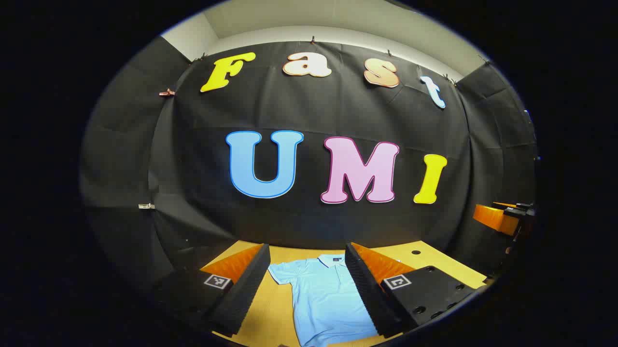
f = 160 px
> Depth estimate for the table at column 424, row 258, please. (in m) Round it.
approx. 0.51 m
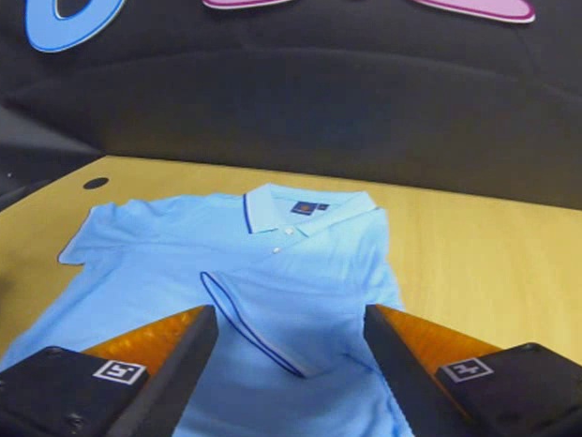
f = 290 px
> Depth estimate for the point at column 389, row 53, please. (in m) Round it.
approx. 0.25 m
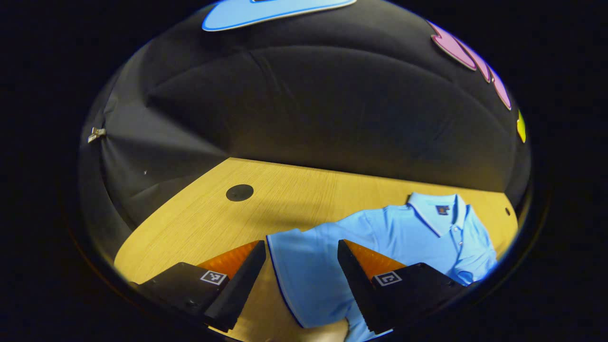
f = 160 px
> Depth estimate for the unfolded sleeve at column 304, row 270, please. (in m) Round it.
approx. 0.13 m
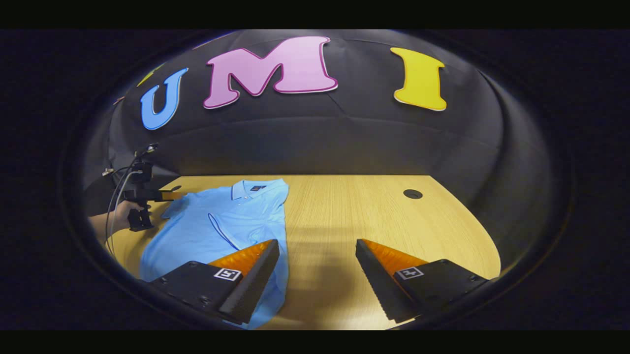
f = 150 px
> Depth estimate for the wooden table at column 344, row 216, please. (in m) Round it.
approx. 0.31 m
